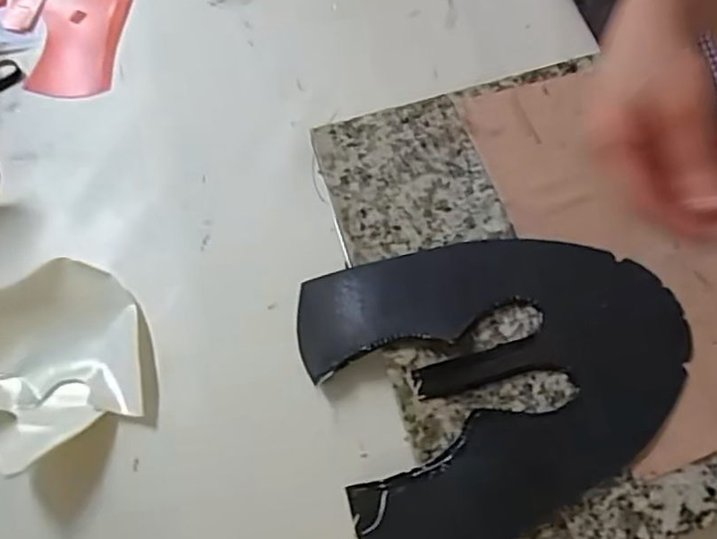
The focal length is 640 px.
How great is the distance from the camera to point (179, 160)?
1.885 feet

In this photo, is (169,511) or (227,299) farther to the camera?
(227,299)

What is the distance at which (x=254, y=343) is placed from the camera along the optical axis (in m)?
0.491

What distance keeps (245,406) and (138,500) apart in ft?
0.300

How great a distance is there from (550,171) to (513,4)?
23.0 cm

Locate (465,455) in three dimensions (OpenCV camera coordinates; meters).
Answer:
(0.070, 0.118, 0.411)

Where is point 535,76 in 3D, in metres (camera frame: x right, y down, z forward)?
(0.160, -0.173, 0.559)

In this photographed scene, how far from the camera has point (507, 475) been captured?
404 millimetres

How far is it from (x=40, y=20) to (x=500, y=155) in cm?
47.3

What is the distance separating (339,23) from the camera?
624mm

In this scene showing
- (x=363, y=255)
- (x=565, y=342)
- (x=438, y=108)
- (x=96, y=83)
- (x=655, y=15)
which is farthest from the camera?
(x=96, y=83)

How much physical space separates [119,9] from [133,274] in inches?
12.45

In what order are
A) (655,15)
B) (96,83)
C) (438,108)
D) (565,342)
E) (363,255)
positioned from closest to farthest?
(655,15), (565,342), (363,255), (438,108), (96,83)

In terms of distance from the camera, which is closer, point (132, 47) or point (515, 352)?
point (515, 352)

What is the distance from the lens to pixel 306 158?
22.01 inches

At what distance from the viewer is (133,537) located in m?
0.443

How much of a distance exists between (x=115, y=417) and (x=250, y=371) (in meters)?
0.096

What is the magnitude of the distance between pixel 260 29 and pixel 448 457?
0.448 meters

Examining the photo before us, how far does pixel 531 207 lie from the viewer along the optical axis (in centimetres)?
49.8

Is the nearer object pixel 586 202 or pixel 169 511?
pixel 169 511

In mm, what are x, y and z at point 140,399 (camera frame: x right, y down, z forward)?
(-153, 92, 470)

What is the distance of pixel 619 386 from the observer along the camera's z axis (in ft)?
1.401

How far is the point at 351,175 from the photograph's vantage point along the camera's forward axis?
525 mm
